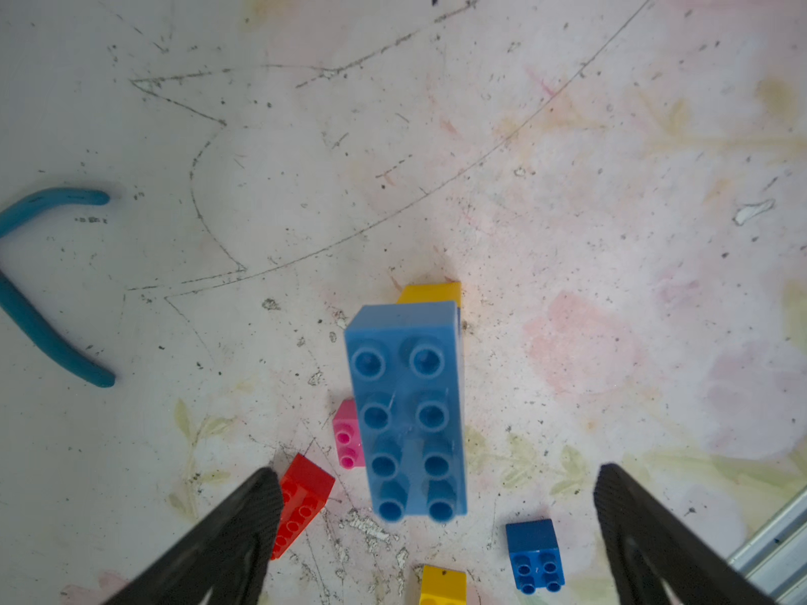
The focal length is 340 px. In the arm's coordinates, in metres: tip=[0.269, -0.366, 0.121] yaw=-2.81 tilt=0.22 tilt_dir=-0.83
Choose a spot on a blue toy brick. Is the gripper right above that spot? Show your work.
Blue toy brick: at (406, 408)
Spot straight below the gripper: (440, 471)
Offset right in the picture ≈ -0.010 m
Offset up in the picture ≈ 0.018 m
Picture right, in the arm's axes = (cos(yaw), sin(yaw)) = (cos(-2.81), sin(-2.81)) = (-0.946, -0.326)
Picture up, in the arm's axes = (-sin(yaw), cos(yaw)) = (0.326, -0.946)
Move = offset right × picture right + offset up × picture up = -0.010 × (-0.946, -0.326) + 0.018 × (0.326, -0.946) = (0.015, -0.014) m
Target = tip + move = (0.269, -0.366) + (0.015, -0.014) = (0.284, -0.380) m
Distance to move = √(0.015² + (-0.014)²) = 0.021 m
Lined up (within 0.02 m)? 0.021 ≥ 0.02, so no
